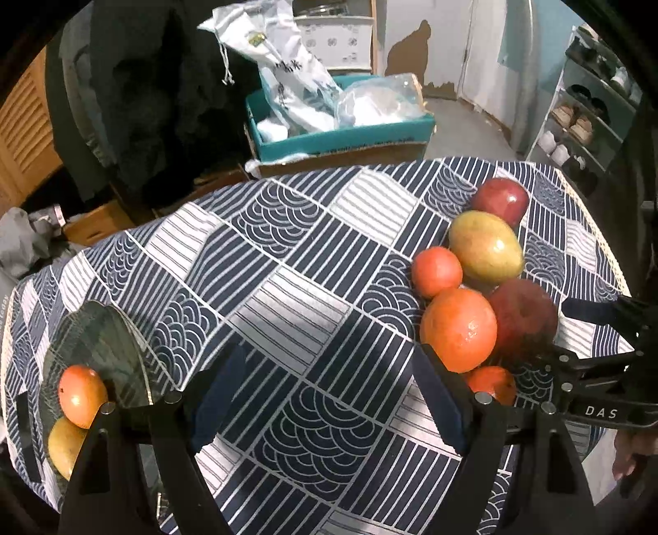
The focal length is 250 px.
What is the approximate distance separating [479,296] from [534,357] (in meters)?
0.075

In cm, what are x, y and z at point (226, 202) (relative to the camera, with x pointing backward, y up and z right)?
(-24.9, 8.1, -10.8)

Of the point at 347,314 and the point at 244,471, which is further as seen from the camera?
the point at 347,314

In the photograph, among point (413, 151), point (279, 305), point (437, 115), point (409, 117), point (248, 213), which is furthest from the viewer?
point (437, 115)

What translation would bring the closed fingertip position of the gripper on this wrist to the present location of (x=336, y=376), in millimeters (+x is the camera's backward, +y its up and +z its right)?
(-52, -41, 7)

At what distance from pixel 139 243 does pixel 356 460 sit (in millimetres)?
302

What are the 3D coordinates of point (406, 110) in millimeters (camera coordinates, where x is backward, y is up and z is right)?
(-406, 334, 159)

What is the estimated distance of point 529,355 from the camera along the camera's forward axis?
144 mm

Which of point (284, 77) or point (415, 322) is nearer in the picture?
point (415, 322)

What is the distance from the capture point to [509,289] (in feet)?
0.543

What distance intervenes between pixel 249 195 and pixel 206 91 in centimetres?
35.1

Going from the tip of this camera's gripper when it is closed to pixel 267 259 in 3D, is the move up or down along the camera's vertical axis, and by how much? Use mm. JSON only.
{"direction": "up", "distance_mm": 51}

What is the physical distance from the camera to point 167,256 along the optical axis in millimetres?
224

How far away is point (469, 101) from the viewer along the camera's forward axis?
1.244 m

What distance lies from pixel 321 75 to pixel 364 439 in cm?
63.9

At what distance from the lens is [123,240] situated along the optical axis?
0.235 metres

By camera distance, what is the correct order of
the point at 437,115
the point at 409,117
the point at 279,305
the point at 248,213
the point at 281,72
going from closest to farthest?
the point at 279,305 < the point at 248,213 < the point at 281,72 < the point at 409,117 < the point at 437,115

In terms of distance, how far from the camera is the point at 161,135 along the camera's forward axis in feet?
1.240

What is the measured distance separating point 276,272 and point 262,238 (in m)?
0.041

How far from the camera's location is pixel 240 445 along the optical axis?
14.0 cm

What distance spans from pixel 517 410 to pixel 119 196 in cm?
87.2

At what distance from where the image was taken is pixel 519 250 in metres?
0.181

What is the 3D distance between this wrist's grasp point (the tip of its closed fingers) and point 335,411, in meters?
0.075

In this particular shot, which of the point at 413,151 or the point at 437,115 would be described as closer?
the point at 413,151

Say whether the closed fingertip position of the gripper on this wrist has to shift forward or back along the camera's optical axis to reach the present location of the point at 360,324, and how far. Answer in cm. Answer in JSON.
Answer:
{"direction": "forward", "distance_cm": 7.5}

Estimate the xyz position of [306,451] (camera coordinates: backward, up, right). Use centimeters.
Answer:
(-14.8, -12.4, -1.5)

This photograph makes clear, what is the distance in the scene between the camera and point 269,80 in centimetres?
34.3
